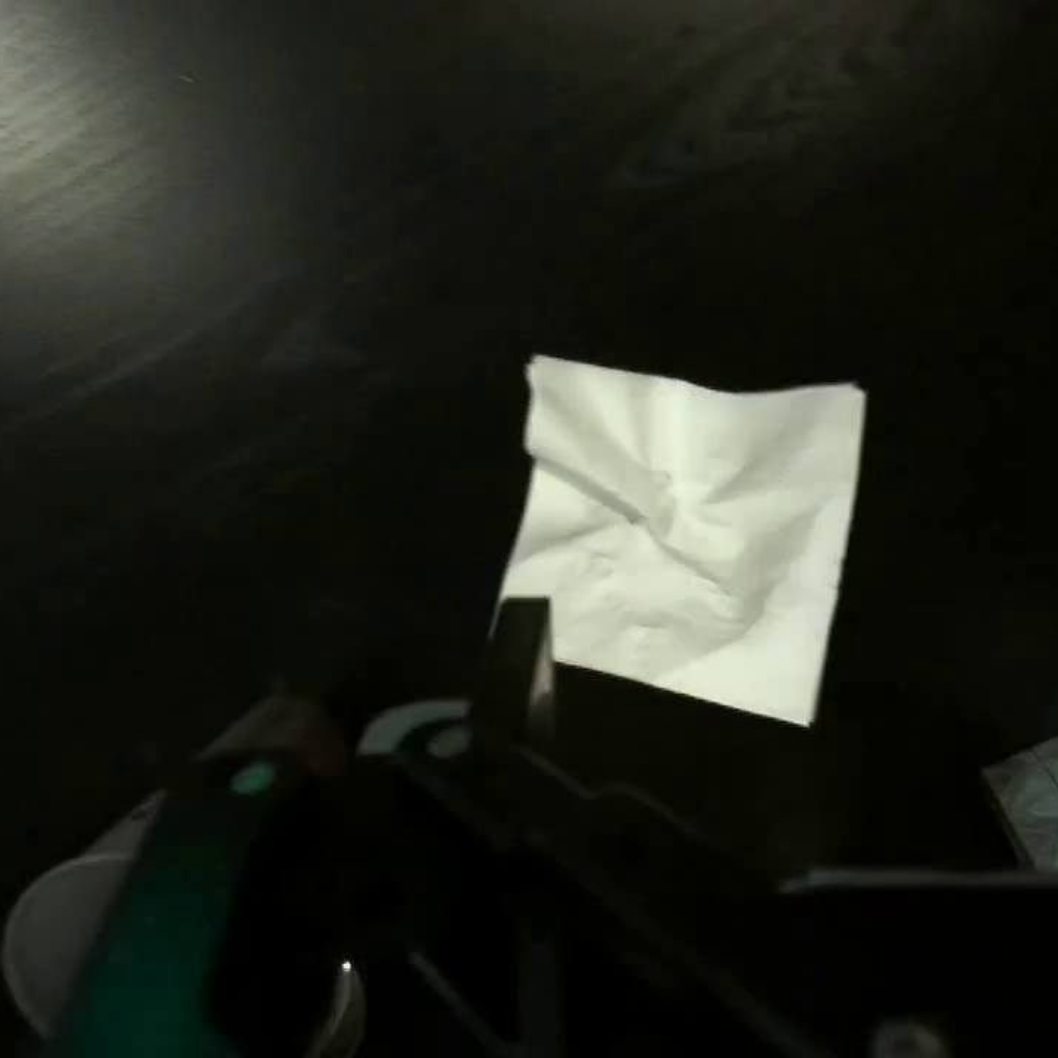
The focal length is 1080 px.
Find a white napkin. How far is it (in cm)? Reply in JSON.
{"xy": [681, 541], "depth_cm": 51.2}
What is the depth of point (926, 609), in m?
0.535
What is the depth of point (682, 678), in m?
0.542
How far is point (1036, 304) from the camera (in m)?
0.492
